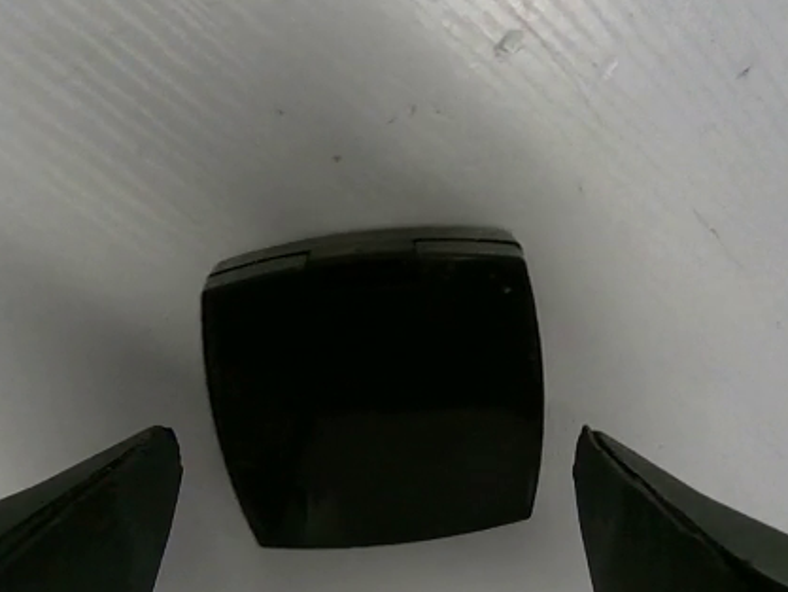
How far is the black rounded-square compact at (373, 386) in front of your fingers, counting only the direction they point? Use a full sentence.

Ignoring sideways offset, the black rounded-square compact at (373, 386) is ahead of the fingertips along the approach axis by 0.3 inches.

